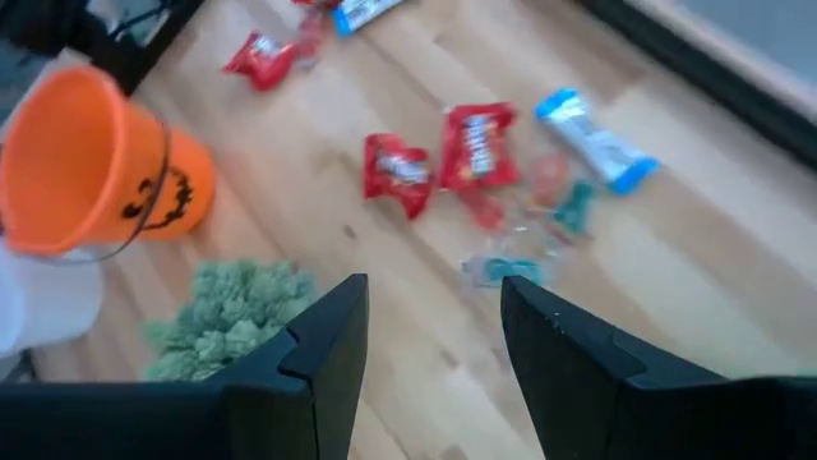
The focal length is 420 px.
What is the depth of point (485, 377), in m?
0.333
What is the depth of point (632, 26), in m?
0.317
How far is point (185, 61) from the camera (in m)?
0.514
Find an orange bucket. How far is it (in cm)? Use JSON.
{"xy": [95, 155], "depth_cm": 44.1}
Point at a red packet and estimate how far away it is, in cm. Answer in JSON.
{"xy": [398, 176], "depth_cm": 35.3}
